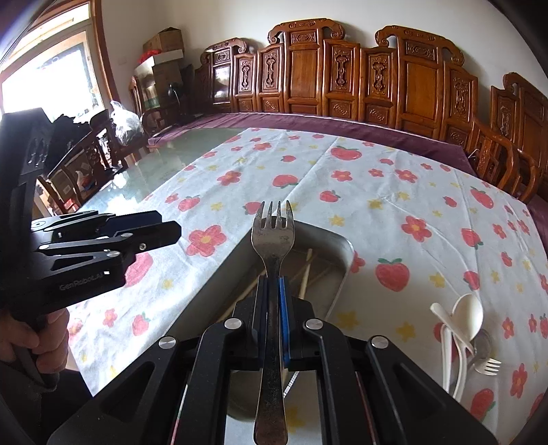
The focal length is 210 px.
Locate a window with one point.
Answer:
[45,86]

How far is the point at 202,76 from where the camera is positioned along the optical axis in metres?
1.388

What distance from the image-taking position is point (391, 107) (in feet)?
2.820

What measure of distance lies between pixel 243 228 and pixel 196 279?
108mm

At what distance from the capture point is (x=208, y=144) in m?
0.640

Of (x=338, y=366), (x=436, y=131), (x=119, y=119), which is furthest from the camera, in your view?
(x=119, y=119)

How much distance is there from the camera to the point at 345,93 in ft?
3.149

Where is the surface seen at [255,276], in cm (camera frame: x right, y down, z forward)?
(-2.2, 5.8, 26.2)

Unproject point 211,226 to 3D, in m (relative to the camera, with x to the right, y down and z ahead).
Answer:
(-0.102, -0.008, 0.344)

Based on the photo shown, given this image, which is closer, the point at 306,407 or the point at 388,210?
the point at 306,407

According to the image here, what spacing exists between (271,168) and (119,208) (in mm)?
409

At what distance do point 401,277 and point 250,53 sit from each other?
1.618 m

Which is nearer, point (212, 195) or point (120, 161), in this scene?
point (212, 195)

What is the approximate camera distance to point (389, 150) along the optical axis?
1.574 ft

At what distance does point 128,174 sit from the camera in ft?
2.002

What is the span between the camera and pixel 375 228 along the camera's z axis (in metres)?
0.296

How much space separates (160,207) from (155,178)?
0.568ft

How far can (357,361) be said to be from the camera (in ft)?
0.209
